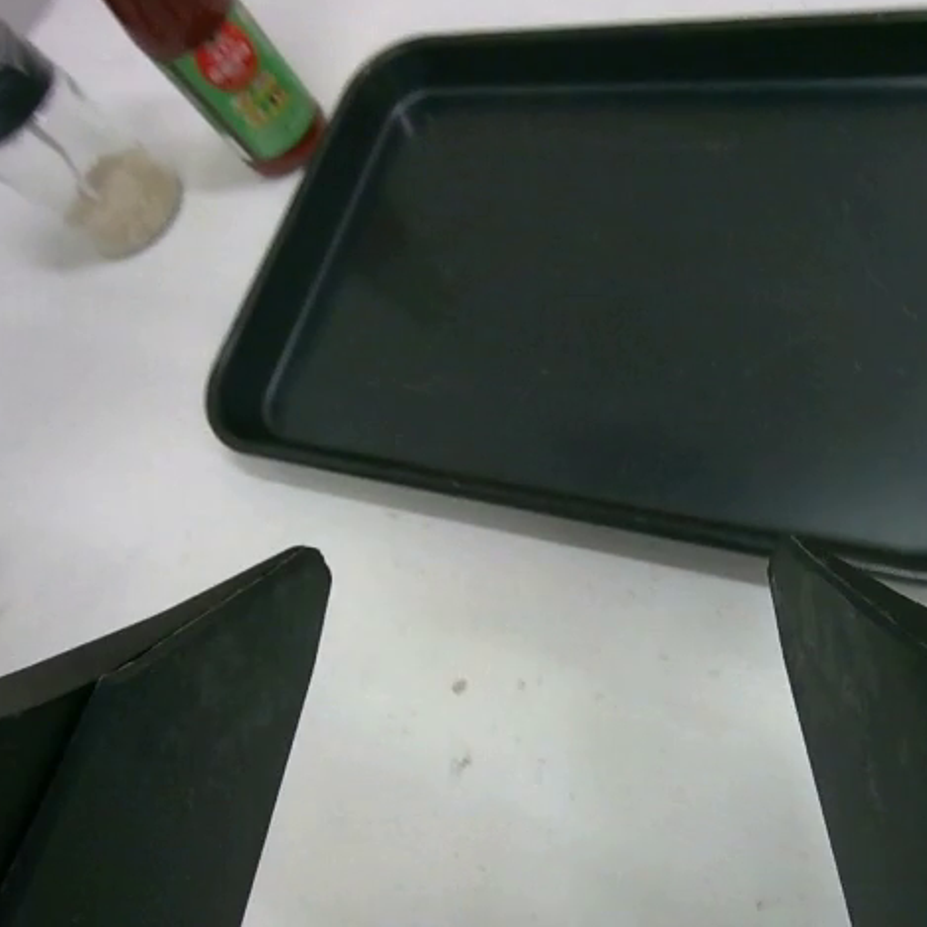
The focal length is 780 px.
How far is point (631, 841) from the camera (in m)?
0.252
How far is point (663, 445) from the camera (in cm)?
30.2
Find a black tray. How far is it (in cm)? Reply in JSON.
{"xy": [724, 285], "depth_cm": 32.1}
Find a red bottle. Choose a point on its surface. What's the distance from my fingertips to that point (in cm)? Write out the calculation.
Where the fingertips would meet: pixel (546, 560), depth: about 14.9 cm
Red bottle: pixel (188, 22), depth: about 35.0 cm
Forward = object depth - fingertip depth = 35.0 - 14.9 = 20.1 cm
Right of the fingertips: about -17.0 cm
Down from the fingertips: about -21.8 cm
Straight-line distance = sqrt(forward^2 + right^2 + down^2) = sqrt(20.1^2 + (-17.0)^2 + (-21.8)^2) = 34.2 cm
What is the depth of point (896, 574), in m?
0.242
